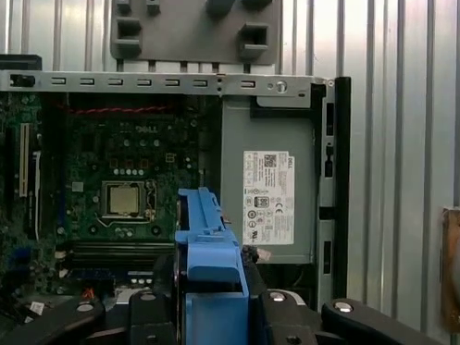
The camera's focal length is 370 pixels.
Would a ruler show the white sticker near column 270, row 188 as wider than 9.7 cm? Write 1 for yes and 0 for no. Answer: 0
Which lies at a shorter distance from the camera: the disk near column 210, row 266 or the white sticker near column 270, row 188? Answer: The disk
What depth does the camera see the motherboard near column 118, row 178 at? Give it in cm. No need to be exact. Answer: ~44 cm
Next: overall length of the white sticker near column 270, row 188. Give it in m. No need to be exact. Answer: ~0.08 m
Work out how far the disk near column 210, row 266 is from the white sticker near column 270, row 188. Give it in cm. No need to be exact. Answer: ~19 cm
